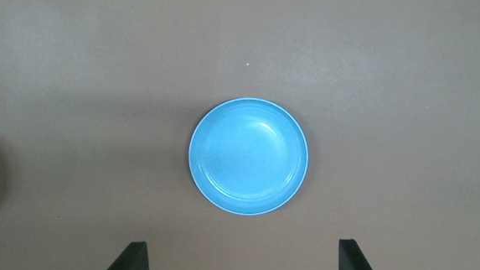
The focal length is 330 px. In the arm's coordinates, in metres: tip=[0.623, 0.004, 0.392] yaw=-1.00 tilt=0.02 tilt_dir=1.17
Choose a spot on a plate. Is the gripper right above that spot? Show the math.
Plate: pixel (249, 147)
Where the gripper would land: (259, 140)
Offset right in the image ~ -0.016 m
Offset up in the image ~ -0.011 m
Image right, in the arm's axes = (cos(yaw), sin(yaw)) = (cos(-1.00), sin(-1.00)) = (0.540, -0.841)
Image up, in the arm's axes = (-sin(yaw), cos(yaw)) = (0.841, 0.540)
Move = offset right * image right + offset up * image up = -0.016 * (0.540, -0.841) + (-0.011) * (0.841, 0.540) = (-0.018, 0.008) m
New position = tip + move = (0.623, 0.004) + (-0.018, 0.008) = (0.605, 0.012) m
Distance to move = sqrt((-0.018)**2 + 0.008**2) = 0.01970 m
Lined up (within 0.02 m)? 0.01970 < 0.02, so yes
